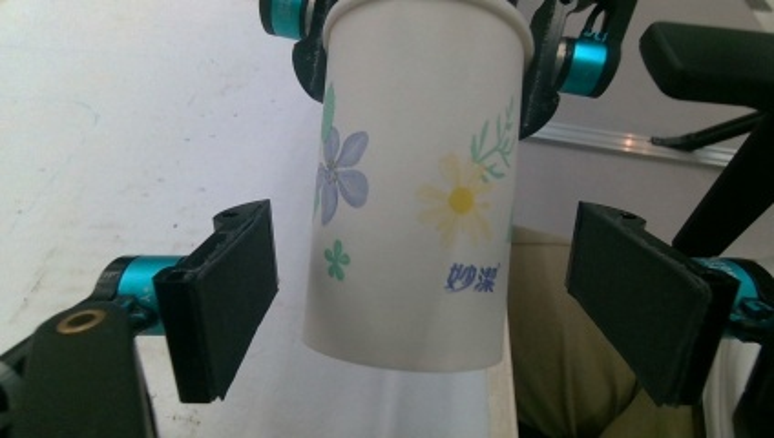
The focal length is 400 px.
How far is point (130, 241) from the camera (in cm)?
25.0
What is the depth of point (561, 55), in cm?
9.2
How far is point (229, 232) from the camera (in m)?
0.10
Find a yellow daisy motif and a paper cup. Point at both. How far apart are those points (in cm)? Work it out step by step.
Yellow daisy motif: at (457, 203), depth ≈ 7.2 cm
Paper cup: at (415, 183), depth ≈ 7.0 cm
Gap across the image ≈ 0.8 cm
Depth gap = 7.2 - 7.0 = 0.2 cm
Total distance = √(gap across the image² + depth gap²) = √(0.8² + 0.2²) = 0.8 cm
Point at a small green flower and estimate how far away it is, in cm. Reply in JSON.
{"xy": [336, 261], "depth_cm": 7.5}
